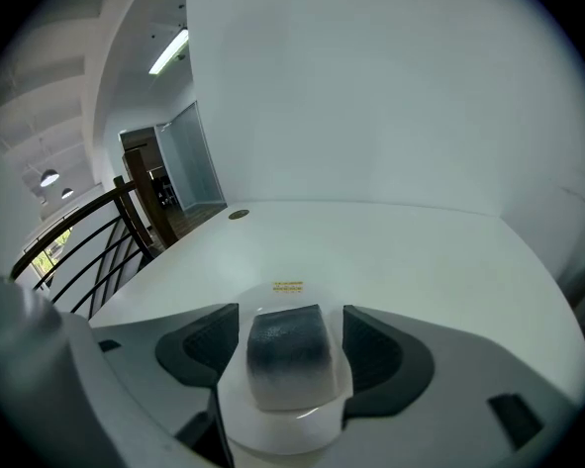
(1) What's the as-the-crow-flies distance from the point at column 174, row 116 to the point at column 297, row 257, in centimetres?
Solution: 536.4
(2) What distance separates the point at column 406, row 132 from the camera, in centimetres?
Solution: 23.8
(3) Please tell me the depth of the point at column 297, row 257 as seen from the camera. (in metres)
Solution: 0.241
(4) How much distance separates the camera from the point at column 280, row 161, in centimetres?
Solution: 38.7
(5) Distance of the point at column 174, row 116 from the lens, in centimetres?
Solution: 283.2
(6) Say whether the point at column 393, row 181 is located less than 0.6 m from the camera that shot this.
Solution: yes
